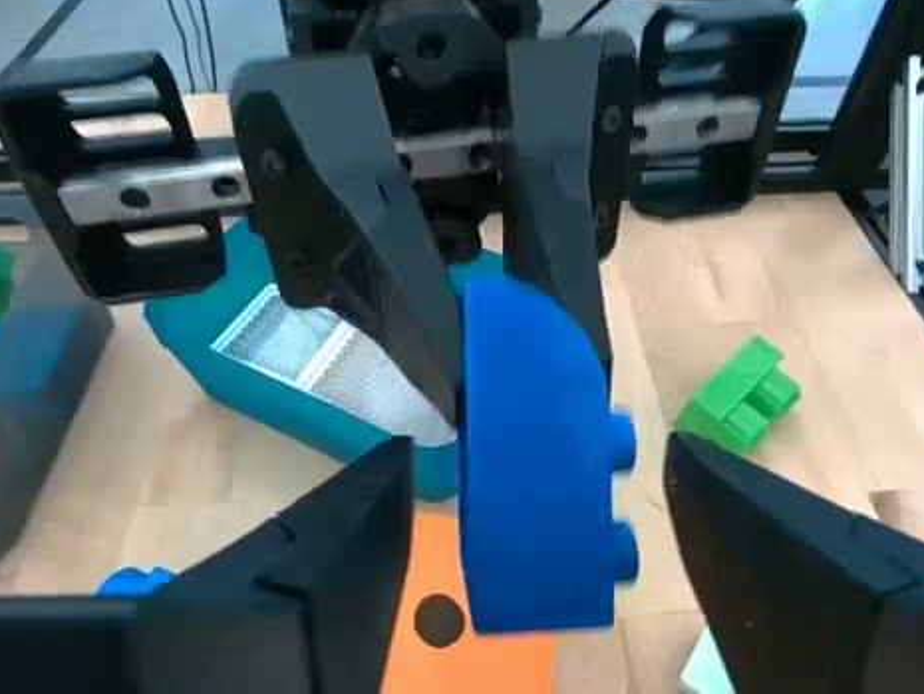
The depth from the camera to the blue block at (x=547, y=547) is 8 cm.
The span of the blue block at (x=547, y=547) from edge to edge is 2 cm.
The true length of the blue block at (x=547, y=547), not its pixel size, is 4 cm.
